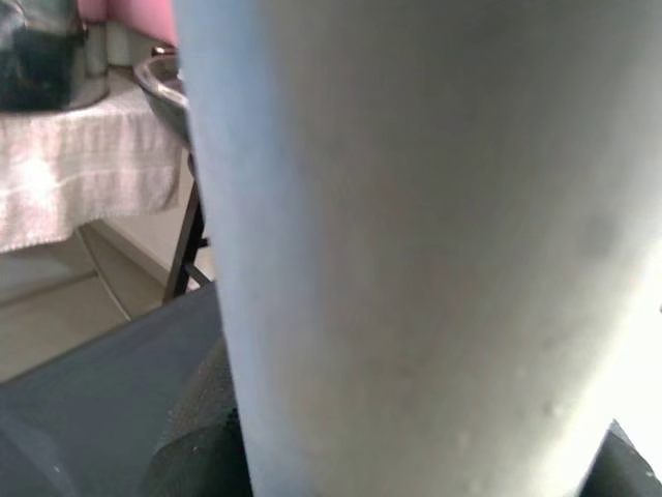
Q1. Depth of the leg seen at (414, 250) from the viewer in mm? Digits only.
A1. 47

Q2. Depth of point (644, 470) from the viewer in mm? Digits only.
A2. 64

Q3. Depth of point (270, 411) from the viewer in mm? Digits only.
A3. 63

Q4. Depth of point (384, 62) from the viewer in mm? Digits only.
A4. 42

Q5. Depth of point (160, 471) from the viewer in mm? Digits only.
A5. 62

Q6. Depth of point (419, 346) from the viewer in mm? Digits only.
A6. 52

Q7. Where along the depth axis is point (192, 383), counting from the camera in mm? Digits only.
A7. 75

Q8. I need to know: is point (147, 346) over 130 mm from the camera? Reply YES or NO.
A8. YES

